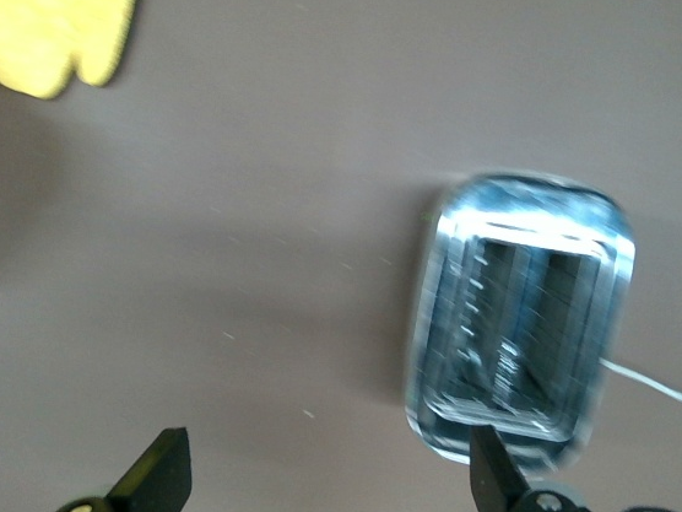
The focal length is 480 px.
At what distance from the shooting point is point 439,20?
0.537 metres

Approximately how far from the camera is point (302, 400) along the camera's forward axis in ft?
1.981

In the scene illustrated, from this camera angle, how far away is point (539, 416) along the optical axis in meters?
0.392

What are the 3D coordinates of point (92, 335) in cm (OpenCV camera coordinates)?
(-32.6, 10.5, 63.4)

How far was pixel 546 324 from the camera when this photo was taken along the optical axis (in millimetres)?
441

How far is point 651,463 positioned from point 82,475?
740 millimetres

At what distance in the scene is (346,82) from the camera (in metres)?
0.558

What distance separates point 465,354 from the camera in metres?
0.434

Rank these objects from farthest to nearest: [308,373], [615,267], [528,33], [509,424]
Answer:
[308,373]
[528,33]
[509,424]
[615,267]

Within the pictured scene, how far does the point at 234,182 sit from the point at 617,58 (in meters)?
0.462

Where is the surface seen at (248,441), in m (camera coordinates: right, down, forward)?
(-0.120, 0.242, 0.620)

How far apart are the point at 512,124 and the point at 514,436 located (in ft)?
1.117

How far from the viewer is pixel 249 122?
22.77 inches

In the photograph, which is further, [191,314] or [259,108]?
[191,314]

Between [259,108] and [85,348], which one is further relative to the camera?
[85,348]

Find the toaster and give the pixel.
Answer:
(523, 321)

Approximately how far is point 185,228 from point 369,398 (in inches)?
12.31

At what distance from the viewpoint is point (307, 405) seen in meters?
0.603
